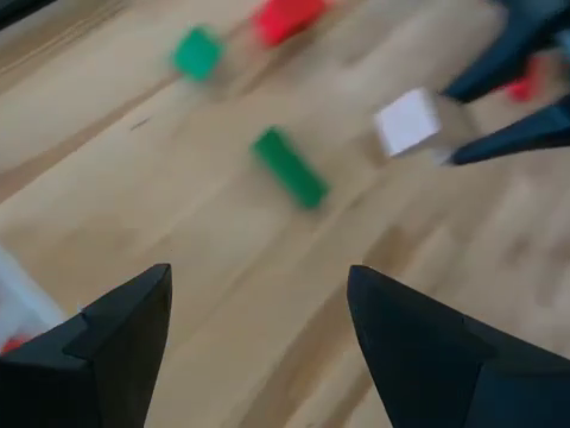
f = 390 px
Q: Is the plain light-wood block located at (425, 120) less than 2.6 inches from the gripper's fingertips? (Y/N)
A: N
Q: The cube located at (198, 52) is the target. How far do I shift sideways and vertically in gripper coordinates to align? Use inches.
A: Go 1.4 inches left and 2.9 inches up.
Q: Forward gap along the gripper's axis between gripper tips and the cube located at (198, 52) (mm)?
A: About 231 millimeters along the axis.
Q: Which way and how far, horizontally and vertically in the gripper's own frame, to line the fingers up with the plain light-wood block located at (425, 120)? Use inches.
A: You'd move 3.8 inches right and 1.3 inches up.
